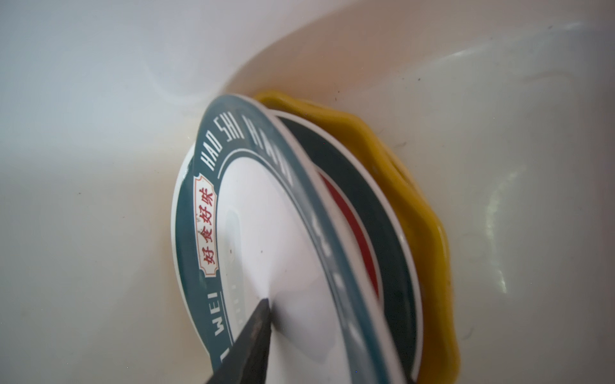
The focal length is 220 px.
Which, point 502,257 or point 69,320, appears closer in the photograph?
point 502,257

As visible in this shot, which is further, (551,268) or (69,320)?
(69,320)

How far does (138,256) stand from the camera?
0.543 feet

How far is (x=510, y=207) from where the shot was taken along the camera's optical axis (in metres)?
0.103

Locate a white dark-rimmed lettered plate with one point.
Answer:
(266, 233)

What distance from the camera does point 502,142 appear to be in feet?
0.328

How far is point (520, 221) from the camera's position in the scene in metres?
0.102

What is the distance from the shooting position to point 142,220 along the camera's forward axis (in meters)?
0.168

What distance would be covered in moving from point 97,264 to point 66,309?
0.086 feet

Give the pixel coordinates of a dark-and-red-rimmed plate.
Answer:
(382, 216)

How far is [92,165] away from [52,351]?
0.104 meters

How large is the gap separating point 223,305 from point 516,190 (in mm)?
169

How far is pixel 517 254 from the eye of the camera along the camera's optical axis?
0.104m

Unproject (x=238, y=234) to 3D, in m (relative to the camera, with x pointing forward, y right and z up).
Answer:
(0.120, -0.039, -0.024)

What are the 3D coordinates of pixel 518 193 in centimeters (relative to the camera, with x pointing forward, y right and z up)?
(10.0, 9.7, -0.3)

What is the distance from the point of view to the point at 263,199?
0.316 feet

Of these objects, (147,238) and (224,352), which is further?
(147,238)

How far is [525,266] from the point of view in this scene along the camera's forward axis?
0.104 m
